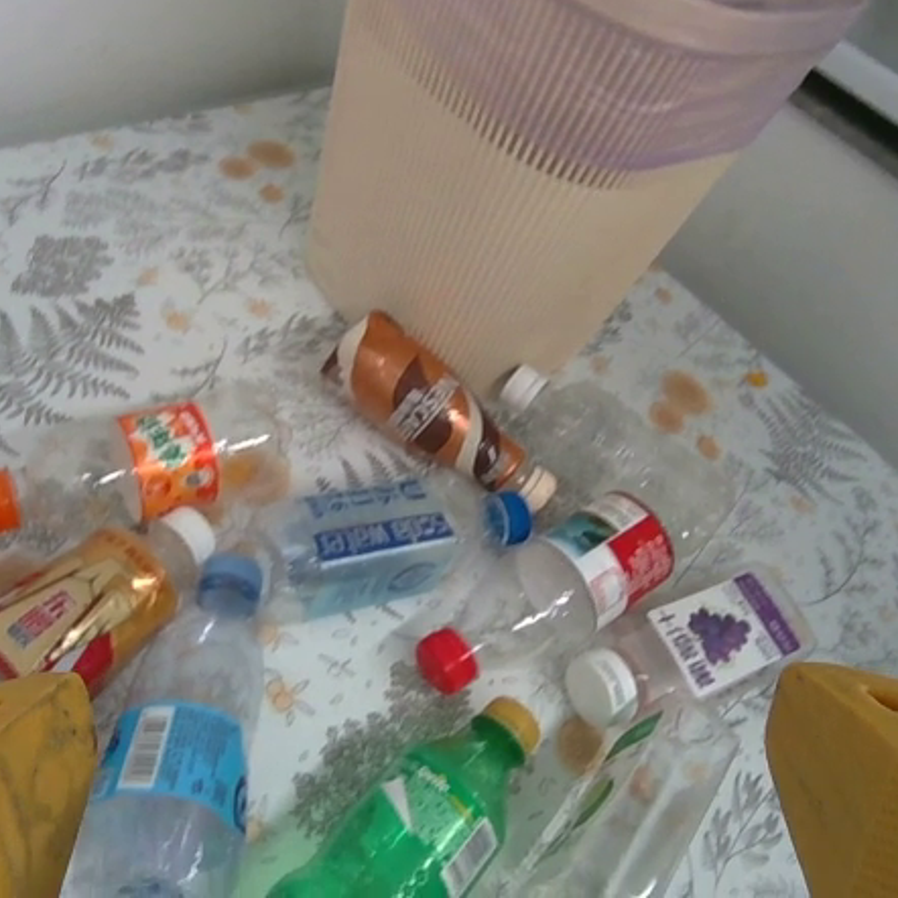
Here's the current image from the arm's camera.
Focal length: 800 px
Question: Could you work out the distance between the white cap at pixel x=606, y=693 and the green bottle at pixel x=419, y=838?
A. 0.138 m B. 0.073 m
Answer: A.

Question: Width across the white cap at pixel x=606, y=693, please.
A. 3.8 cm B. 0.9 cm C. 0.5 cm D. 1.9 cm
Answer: A.

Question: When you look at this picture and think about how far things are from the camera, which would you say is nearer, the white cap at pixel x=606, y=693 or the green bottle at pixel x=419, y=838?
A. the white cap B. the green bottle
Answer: B.

